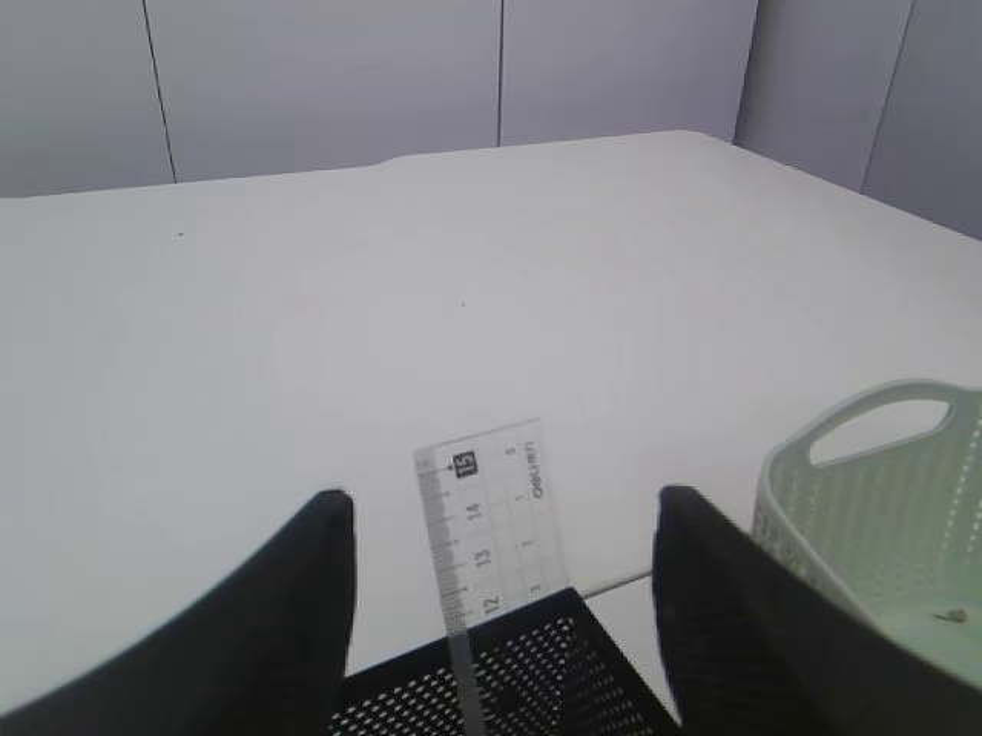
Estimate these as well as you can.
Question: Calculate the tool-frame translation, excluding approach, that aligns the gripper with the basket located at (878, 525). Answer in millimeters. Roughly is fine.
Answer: right: 143, down: 95

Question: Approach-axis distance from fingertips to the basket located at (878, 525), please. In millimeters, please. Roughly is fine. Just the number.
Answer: 144

